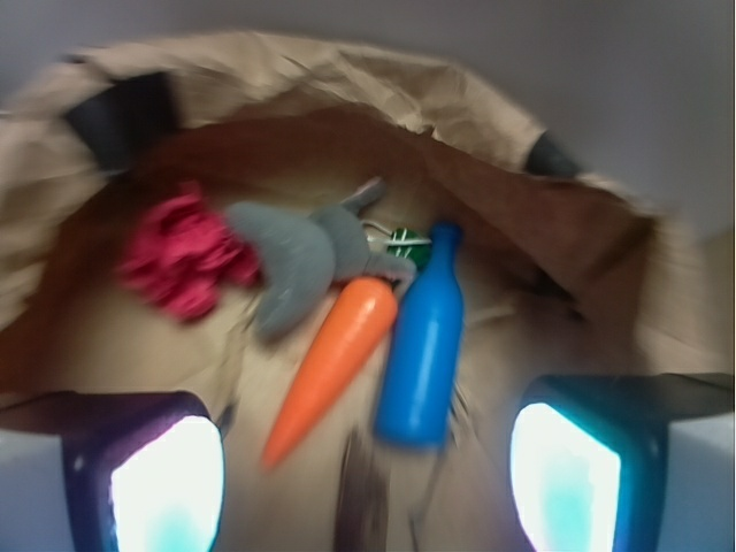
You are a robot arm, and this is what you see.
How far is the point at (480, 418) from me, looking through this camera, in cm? 16.8 cm.
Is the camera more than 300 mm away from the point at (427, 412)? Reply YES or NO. NO.
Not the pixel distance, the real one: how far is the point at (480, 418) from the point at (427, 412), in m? 0.037 m.
